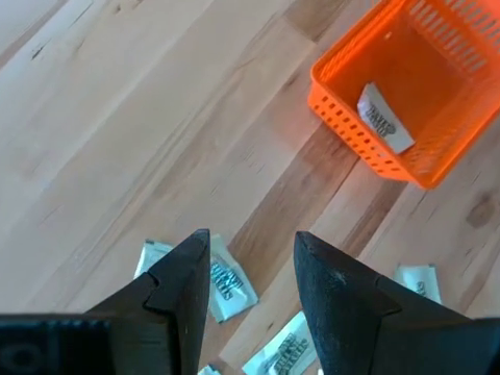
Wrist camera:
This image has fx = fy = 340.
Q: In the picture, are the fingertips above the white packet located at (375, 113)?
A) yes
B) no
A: B
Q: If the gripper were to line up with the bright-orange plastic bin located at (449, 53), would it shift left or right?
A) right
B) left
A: A
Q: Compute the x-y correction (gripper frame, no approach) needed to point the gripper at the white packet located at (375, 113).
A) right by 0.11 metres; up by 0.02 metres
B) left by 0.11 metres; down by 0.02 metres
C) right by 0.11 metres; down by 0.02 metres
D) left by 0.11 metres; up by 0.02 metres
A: A
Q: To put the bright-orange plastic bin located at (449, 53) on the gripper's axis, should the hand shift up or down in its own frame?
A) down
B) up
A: B
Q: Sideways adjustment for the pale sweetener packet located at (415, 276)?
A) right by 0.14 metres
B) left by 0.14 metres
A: A
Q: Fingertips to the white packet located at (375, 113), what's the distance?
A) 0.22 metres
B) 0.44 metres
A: A
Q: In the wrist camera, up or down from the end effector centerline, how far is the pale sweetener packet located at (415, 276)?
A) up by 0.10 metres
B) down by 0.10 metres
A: B
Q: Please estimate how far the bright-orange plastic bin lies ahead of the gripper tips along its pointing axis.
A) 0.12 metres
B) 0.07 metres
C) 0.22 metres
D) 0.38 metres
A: C
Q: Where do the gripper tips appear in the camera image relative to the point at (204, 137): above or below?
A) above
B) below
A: B
